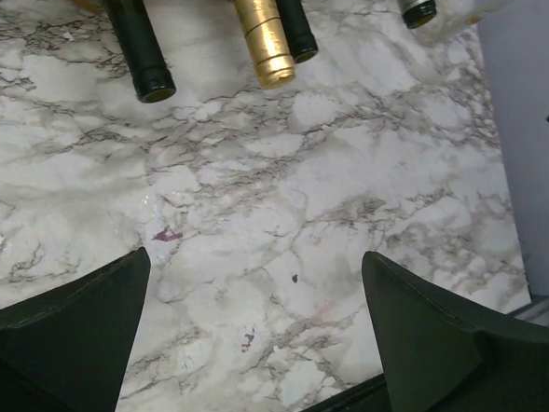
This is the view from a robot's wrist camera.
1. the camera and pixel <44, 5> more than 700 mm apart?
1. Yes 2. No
2
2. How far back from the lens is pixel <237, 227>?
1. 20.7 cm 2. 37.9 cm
2
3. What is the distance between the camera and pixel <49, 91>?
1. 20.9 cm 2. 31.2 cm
2
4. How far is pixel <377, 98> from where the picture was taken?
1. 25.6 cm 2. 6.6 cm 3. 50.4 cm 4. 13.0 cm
3
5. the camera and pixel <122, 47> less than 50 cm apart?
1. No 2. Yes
2
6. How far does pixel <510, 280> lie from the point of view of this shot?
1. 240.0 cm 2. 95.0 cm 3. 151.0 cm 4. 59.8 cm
4
